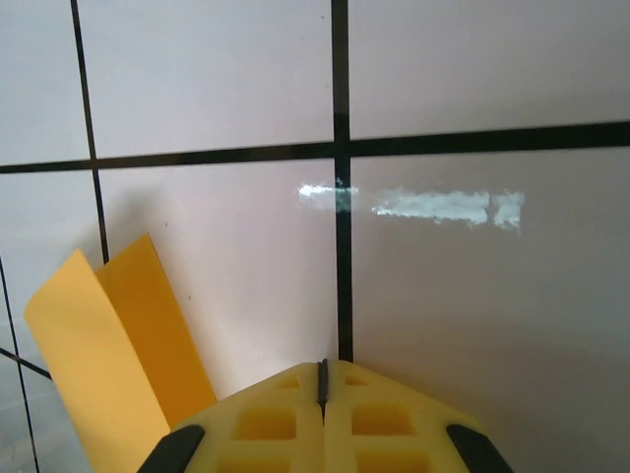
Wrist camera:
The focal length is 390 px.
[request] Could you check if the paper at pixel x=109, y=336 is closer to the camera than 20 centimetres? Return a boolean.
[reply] True
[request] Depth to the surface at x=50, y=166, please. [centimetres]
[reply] 15.4
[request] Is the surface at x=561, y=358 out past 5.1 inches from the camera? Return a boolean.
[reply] False
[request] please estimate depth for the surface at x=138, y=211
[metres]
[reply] 0.128
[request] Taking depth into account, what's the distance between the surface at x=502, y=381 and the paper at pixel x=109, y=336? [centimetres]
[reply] 10.9
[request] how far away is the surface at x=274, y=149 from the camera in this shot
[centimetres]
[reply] 9.5
